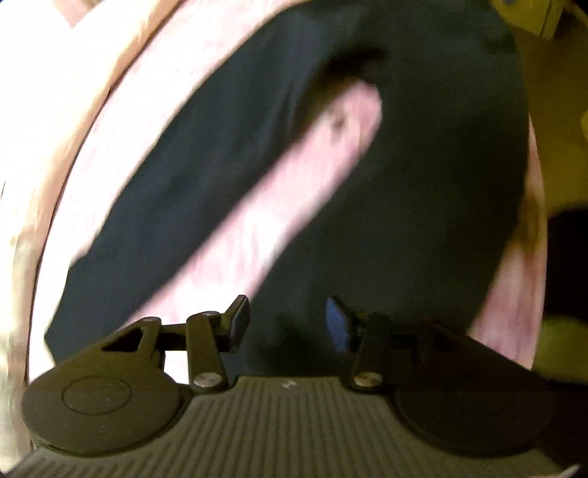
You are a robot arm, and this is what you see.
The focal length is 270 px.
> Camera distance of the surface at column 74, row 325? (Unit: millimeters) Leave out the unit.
308
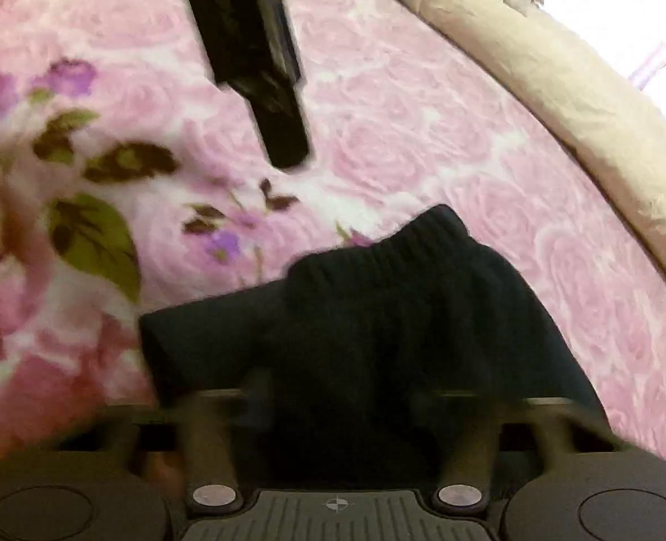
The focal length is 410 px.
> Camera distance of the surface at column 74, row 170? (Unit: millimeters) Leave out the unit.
238
